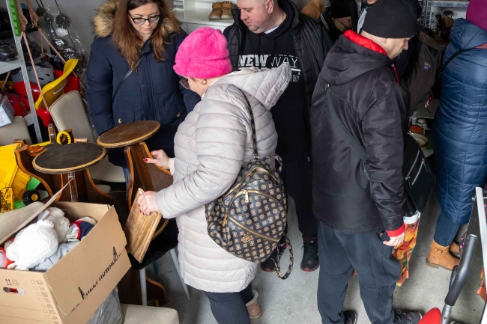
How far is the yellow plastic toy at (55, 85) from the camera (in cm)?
275.2
